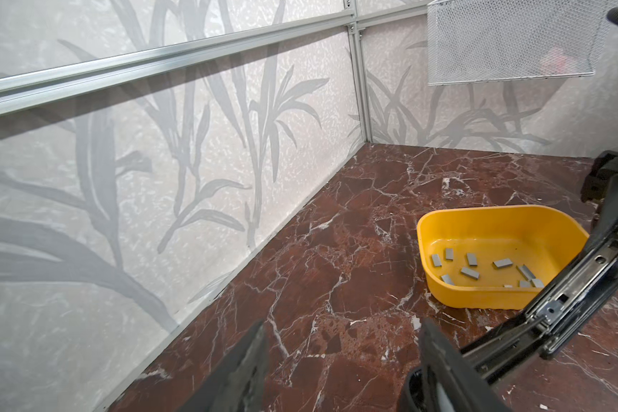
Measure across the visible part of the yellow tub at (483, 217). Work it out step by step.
Actual size ≈ 17.1 cm
Edge pixels: (501, 206), (506, 309)
Size in pixels = √((506 - 501)² + (309 - 206)²) = 103 px
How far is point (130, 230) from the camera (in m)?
0.390
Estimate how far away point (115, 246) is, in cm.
37.6
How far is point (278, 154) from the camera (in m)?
0.631
